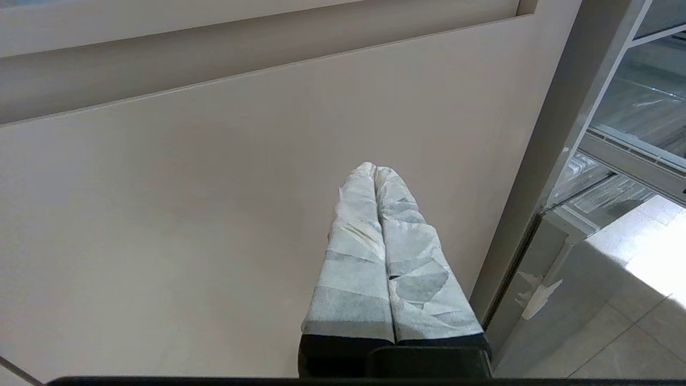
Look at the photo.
### Work out which of pixel (311, 133) and pixel (43, 150) is closer to the camera.
pixel (43, 150)

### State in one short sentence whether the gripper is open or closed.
The gripper is closed.

### For my depth test, please say which of pixel (141, 245) and pixel (35, 242) is the farther object.
pixel (141, 245)

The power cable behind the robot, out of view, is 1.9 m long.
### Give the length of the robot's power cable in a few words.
1.9 m

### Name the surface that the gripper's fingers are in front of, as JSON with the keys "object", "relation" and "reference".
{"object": "gripper fingers", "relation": "in front of", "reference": "large pale panel"}

### Which of the two, pixel (261, 368) or the pale cabinet panel at (188, 188), is further from the camera?
pixel (261, 368)

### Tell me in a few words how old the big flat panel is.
Can't tell from the photo.

### I'd like the distance from the camera to pixel (102, 311). Give it in centimeters.
around 27.6cm

